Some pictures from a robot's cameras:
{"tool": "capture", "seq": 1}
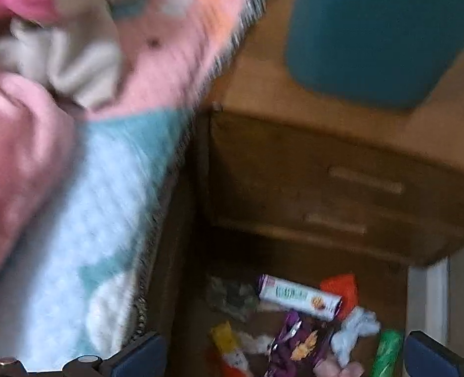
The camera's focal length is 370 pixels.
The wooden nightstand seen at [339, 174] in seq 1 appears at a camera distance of 500mm.
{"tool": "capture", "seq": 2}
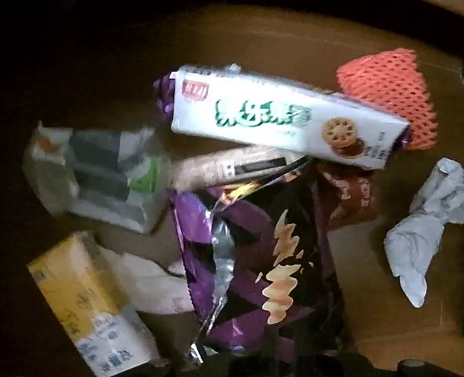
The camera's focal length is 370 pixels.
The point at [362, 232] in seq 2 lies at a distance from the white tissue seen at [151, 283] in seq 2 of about 179mm.
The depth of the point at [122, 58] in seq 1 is 407mm.
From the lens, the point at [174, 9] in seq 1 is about 489mm away.
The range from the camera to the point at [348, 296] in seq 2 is 290mm.
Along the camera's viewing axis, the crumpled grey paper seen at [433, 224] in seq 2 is 270mm out.
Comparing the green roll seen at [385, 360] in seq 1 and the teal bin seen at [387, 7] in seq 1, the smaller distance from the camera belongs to the teal bin.
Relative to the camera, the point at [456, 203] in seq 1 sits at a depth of 483mm.
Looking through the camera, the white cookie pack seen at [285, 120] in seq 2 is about 226mm away.
